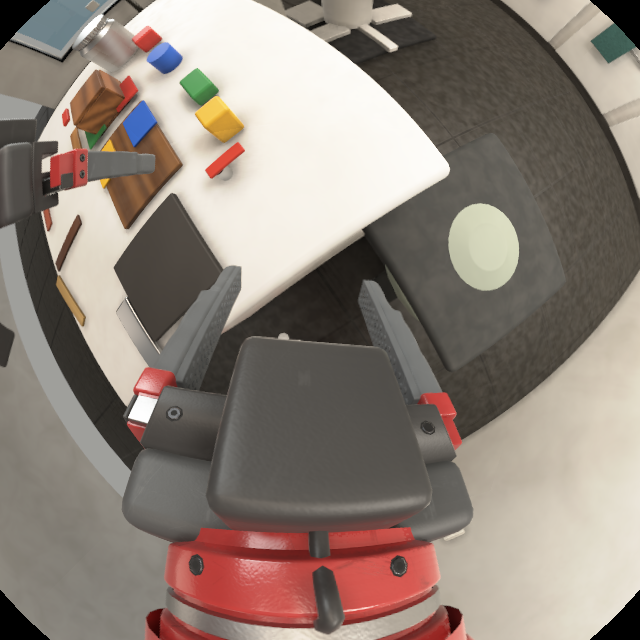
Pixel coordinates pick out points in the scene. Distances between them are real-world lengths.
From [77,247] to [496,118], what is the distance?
1721 millimetres

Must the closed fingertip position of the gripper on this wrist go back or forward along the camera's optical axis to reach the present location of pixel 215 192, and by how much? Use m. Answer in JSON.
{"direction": "forward", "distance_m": 0.134}

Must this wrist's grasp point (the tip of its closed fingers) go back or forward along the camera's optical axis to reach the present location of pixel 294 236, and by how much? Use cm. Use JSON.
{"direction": "forward", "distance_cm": 14.0}

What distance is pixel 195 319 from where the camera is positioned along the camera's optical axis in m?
0.101

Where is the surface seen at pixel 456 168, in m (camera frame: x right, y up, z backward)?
(0.279, 0.309, -0.397)

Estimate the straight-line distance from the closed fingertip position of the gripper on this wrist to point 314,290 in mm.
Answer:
926

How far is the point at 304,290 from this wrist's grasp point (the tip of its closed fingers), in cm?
93.3

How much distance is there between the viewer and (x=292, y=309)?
1.118 meters

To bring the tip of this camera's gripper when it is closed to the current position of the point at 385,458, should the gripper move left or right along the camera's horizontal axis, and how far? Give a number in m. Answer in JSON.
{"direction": "right", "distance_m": 0.022}

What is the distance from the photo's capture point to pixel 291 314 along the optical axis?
3.688 ft

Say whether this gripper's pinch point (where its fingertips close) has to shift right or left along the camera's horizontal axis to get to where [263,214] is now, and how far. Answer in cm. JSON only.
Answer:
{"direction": "left", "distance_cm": 6.1}

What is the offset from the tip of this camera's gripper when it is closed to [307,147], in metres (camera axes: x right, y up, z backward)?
(-0.004, 0.200, -0.109)

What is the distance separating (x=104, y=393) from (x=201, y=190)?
210.7cm

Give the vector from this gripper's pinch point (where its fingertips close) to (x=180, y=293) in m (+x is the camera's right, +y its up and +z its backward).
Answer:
(-0.191, 0.014, -0.161)

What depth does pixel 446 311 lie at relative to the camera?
47.2cm

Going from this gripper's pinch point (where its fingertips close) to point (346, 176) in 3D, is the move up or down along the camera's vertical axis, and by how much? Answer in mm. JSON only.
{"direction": "up", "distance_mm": 156}

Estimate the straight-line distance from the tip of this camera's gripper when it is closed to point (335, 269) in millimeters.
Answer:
913

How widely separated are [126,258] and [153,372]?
1.271 ft

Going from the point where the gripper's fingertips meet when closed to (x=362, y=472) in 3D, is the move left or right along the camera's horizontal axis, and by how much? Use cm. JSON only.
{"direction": "right", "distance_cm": 1.8}

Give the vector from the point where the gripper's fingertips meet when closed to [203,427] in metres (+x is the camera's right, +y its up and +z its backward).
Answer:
(-0.016, -0.050, 0.115)
